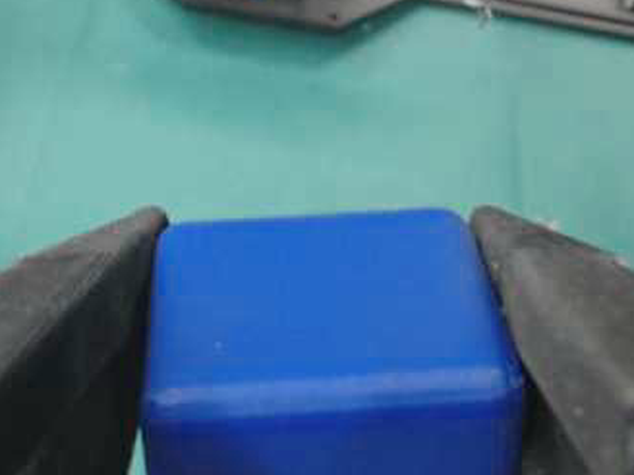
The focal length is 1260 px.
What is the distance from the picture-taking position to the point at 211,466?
0.399 ft

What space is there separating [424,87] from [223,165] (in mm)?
127

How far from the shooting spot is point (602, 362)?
3.92 inches

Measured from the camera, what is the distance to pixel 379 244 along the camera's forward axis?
139 mm

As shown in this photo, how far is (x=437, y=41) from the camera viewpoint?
68.4 centimetres

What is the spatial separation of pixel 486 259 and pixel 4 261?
16.83 inches

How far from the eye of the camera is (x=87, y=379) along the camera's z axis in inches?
4.84

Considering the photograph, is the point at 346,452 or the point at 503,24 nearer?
the point at 346,452

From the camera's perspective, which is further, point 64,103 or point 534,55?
point 534,55

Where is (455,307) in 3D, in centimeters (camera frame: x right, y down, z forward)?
(1.4, 0.7, 12.9)

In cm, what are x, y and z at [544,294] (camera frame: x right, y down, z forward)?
(2.1, 0.5, 11.7)

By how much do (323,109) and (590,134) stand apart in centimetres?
14.5

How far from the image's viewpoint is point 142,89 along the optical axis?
619 millimetres

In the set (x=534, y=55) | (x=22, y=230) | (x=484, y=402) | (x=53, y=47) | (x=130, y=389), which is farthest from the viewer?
(x=534, y=55)

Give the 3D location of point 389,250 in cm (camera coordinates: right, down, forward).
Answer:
(0.8, 0.1, 13.8)

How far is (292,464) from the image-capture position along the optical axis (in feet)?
0.399

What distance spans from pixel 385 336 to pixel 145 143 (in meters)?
0.483

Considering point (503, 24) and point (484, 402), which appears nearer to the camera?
point (484, 402)

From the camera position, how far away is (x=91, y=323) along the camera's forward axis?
0.406 ft

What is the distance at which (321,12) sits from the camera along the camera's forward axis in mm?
657

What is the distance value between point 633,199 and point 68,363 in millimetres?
557

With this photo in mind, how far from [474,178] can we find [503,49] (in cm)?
10.1

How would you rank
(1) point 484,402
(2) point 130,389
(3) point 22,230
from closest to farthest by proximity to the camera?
(1) point 484,402 → (2) point 130,389 → (3) point 22,230
